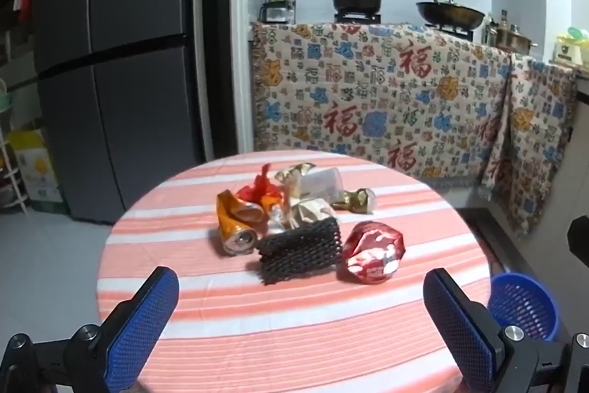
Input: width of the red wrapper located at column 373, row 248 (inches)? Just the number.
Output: 3.3
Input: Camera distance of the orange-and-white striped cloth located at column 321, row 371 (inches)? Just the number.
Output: 10.5
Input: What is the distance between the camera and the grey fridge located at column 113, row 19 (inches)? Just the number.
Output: 28.0
